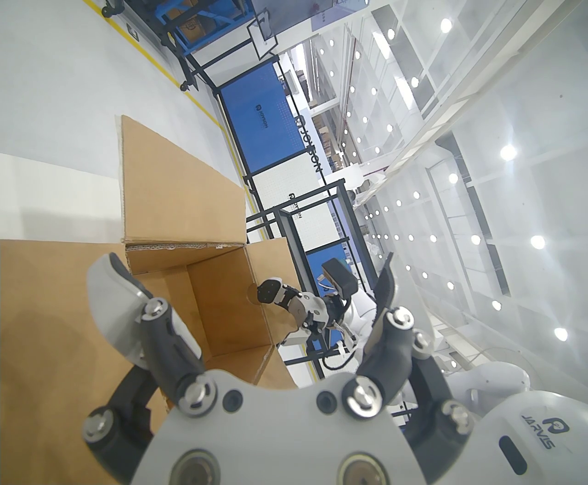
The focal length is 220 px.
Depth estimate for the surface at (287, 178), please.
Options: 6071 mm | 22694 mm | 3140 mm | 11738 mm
3140 mm
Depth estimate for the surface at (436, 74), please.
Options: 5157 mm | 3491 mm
3491 mm
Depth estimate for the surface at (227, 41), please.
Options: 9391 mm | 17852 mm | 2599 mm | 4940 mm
2599 mm
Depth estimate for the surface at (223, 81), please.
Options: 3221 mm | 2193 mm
3221 mm
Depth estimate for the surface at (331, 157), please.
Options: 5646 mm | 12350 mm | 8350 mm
5646 mm
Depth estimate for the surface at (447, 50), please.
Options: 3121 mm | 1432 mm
3121 mm
